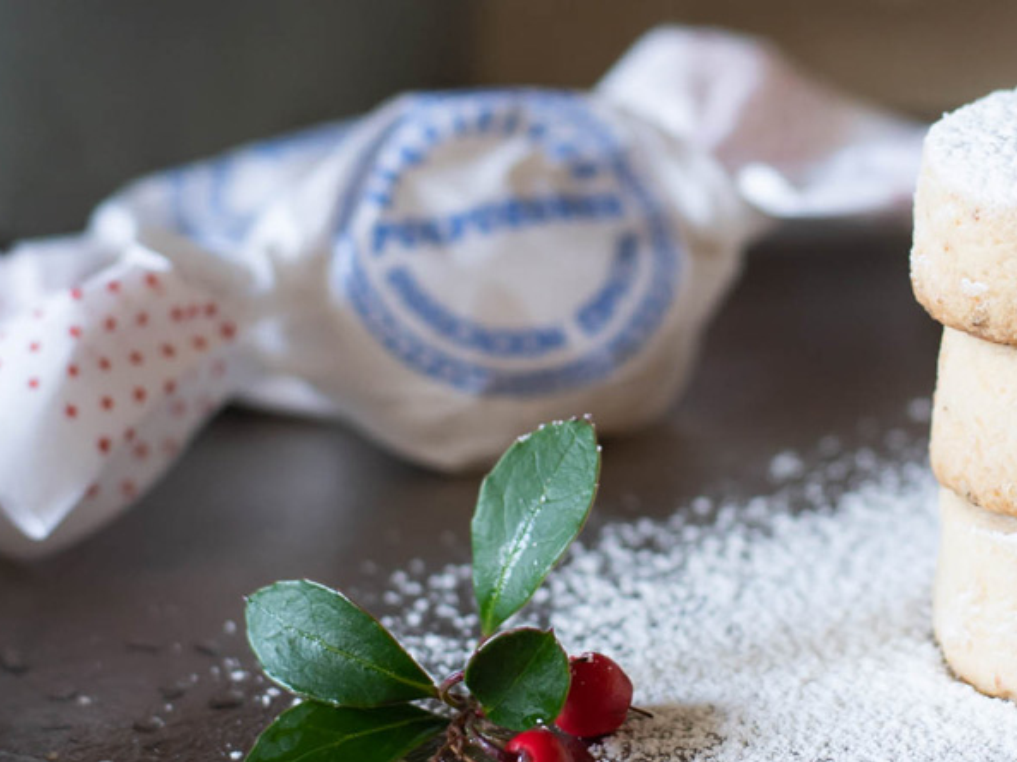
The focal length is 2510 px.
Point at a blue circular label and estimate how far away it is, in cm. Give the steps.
Pixel: (506, 242)
Opposite edges: (349, 191), (671, 297)
Size in pixels = sqrt((671 - 349)**2 + (297 - 191)**2) = 339 px
True size ~ 4.8 cm
Depth = focal length * true size / size in pixels = 2510 * 4.8 / 339 = 35.5 cm
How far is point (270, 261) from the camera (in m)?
0.341
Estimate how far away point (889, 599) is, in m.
0.307
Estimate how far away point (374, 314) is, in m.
0.343
